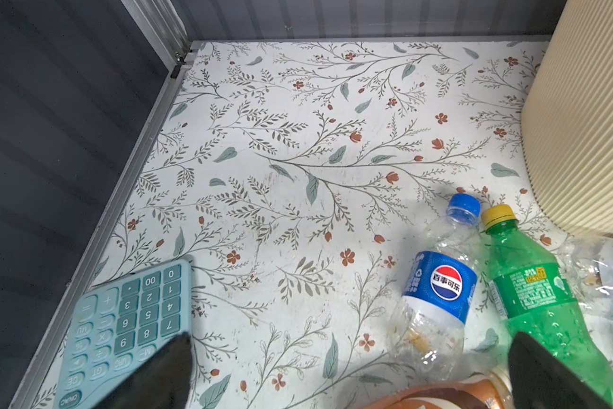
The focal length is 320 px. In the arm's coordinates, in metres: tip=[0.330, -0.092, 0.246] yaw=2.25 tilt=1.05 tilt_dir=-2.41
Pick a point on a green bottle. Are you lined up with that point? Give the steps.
Green bottle: pixel (529, 287)
Going straight down, the gripper lands at: (366, 382)
Gap right in the picture ≈ 0.137 m
Gap up in the picture ≈ 0.059 m
Picture right, in the arm's axes = (cos(yaw), sin(yaw)) = (cos(2.25), sin(2.25)) = (-0.628, 0.778)
Picture up, in the arm's axes = (-sin(yaw), cos(yaw)) = (-0.778, -0.628)
Move = gap right · picture right + gap up · picture up = 0.137 · (-0.628, 0.778) + 0.059 · (-0.778, -0.628) = (-0.132, 0.070) m
New position = tip + move = (0.330, -0.092) + (-0.132, 0.070) = (0.198, -0.022) m
Distance to move = √((-0.132)² + 0.070²) = 0.149 m
Lined up (within 0.02 m)? 0.149 ≥ 0.02, so no
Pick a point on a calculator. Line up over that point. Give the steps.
Calculator: pixel (132, 313)
Going straight down, the gripper lands at: (366, 382)
Gap right in the picture ≈ -0.229 m
Gap up in the picture ≈ 0.057 m
Picture right, in the arm's axes = (cos(yaw), sin(yaw)) = (cos(2.25), sin(2.25)) = (-0.628, 0.778)
Picture up, in the arm's axes = (-sin(yaw), cos(yaw)) = (-0.778, -0.628)
Move = gap right · picture right + gap up · picture up = -0.229 · (-0.628, 0.778) + 0.057 · (-0.778, -0.628) = (0.099, -0.214) m
New position = tip + move = (0.330, -0.092) + (0.099, -0.214) = (0.429, -0.306) m
Distance to move = √(0.099² + (-0.214)²) = 0.236 m
Lined up before the move (within 0.02 m)? 0.236 ≥ 0.02, so no
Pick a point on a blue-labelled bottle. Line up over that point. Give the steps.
Blue-labelled bottle: pixel (431, 310)
Going straight down, the gripper lands at: (366, 382)
Gap right in the picture ≈ 0.056 m
Gap up in the picture ≈ 0.044 m
Picture right, in the arm's axes = (cos(yaw), sin(yaw)) = (cos(2.25), sin(2.25)) = (-0.628, 0.778)
Picture up, in the arm's axes = (-sin(yaw), cos(yaw)) = (-0.778, -0.628)
Move = gap right · picture right + gap up · picture up = 0.056 · (-0.628, 0.778) + 0.044 · (-0.778, -0.628) = (-0.069, 0.016) m
New position = tip + move = (0.330, -0.092) + (-0.069, 0.016) = (0.261, -0.076) m
Distance to move = √((-0.069)² + 0.016²) = 0.071 m
Lined up before the move (within 0.02 m)? 0.071 ≥ 0.02, so no
